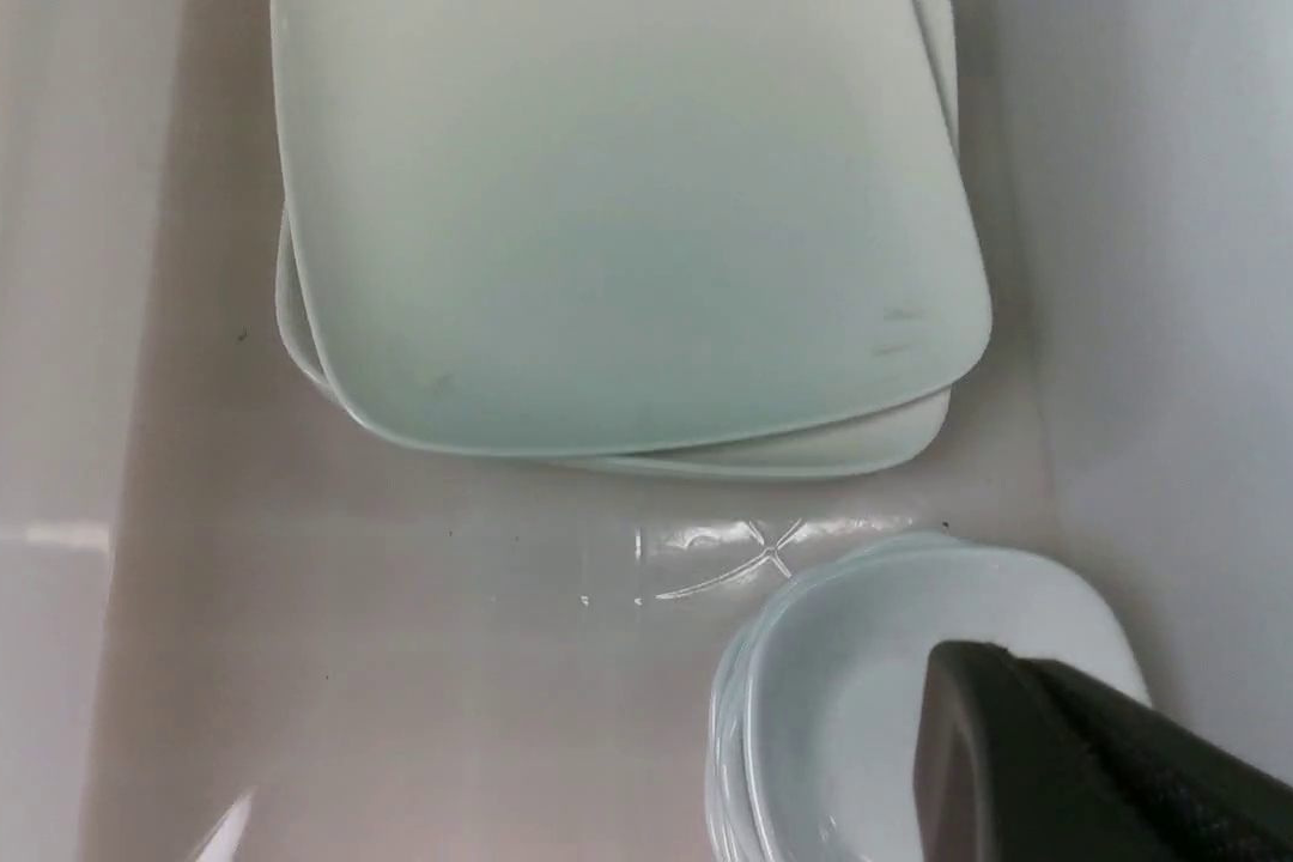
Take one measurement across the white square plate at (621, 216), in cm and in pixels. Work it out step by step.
Real span ≈ 24.9 cm
Opposite edges: (280, 239), (977, 239)
Apparent span = 977 - 280 = 697 px
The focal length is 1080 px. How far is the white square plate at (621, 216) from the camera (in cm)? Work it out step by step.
Depth = focal length × real span / apparent span = 1080 × 24.9 / 697 = 38.6 cm
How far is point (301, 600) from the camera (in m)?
0.362
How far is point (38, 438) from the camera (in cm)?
33.1
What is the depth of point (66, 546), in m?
0.344
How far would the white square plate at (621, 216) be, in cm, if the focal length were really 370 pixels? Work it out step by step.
Depth = focal length × real span / apparent span = 370 × 24.9 / 697 = 13.2 cm
